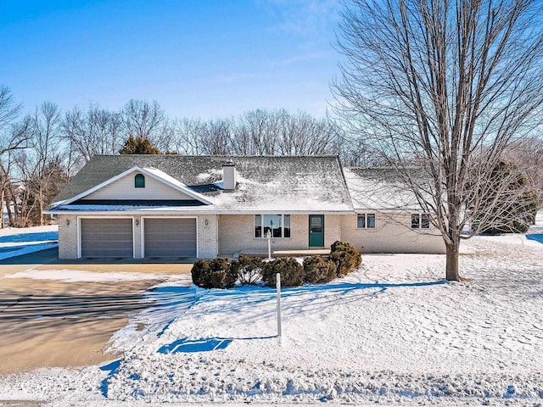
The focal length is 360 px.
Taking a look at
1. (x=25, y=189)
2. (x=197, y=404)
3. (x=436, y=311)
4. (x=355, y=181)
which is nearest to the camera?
(x=197, y=404)

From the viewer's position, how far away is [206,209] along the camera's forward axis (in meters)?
16.0

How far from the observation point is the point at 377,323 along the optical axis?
7.79 m

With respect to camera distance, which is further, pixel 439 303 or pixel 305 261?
pixel 305 261

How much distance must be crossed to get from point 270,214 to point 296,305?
847cm

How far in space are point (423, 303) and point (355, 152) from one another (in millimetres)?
5271

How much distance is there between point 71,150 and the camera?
4509cm

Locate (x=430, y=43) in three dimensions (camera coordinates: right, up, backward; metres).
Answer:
(4.59, 4.62, -10.53)

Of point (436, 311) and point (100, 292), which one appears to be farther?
point (100, 292)

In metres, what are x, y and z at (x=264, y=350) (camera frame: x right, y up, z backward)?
(-0.13, -2.58, -6.39)

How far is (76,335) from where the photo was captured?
7348 millimetres

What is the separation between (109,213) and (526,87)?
15.5 meters

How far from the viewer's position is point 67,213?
15695 mm

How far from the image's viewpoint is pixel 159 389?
5.11 m

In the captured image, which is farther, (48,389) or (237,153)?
(237,153)

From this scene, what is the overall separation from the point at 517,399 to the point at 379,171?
17717 mm

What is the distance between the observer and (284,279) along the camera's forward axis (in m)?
10.7

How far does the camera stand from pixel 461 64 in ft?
34.6

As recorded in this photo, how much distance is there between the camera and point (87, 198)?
16688 mm

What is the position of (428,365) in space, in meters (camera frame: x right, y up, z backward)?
(2.49, -2.57, -5.80)

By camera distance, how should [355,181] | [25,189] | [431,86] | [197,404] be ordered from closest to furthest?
[197,404] → [431,86] → [355,181] → [25,189]

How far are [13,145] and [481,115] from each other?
132 feet

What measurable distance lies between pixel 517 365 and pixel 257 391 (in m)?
4.17
